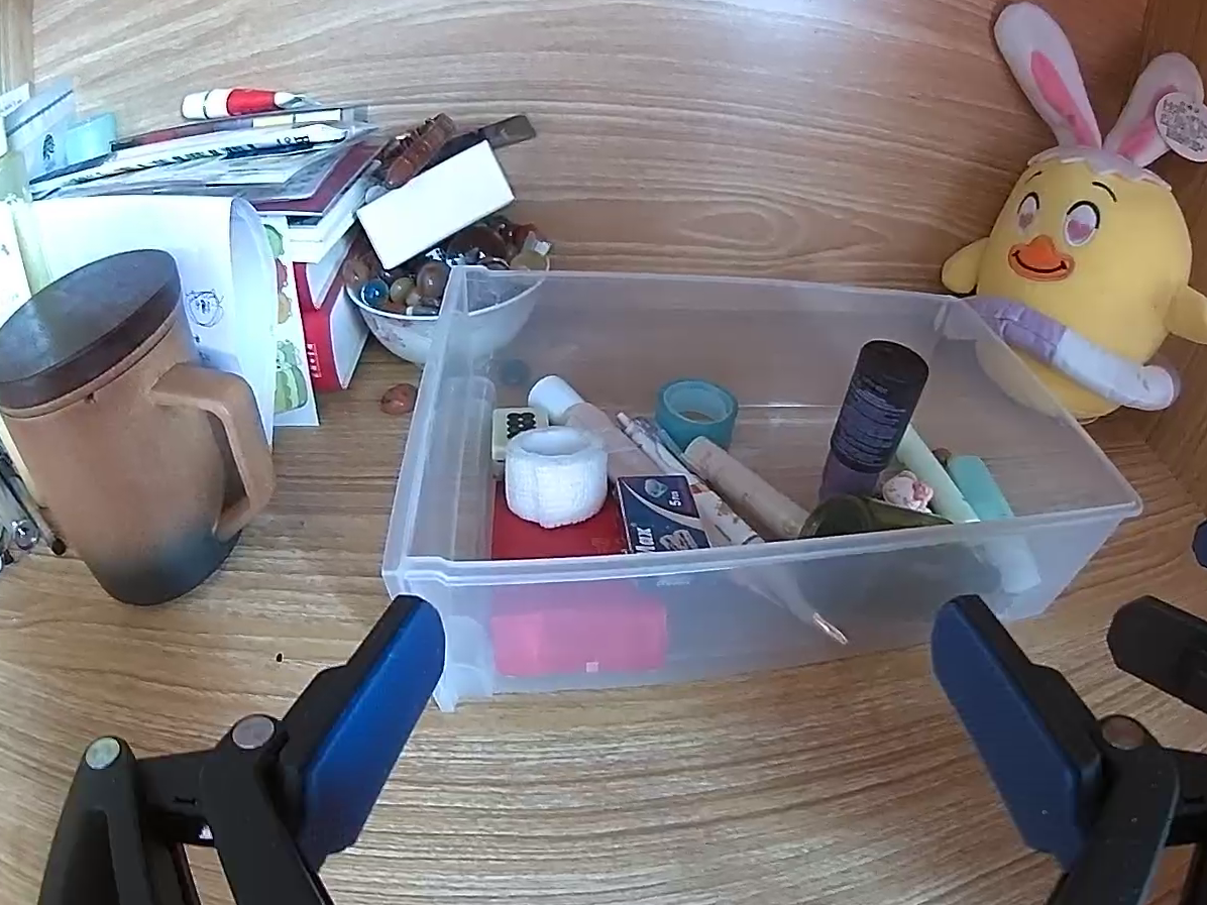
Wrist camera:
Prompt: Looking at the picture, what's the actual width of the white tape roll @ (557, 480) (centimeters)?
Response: Somewhere near 3.7 cm.

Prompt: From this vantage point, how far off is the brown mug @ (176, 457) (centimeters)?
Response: I'd estimate 15.8 cm.

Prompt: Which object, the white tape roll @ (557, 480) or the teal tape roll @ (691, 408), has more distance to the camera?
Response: The teal tape roll sits farther back.

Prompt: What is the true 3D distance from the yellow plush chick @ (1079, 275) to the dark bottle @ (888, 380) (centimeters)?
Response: About 19.7 cm.

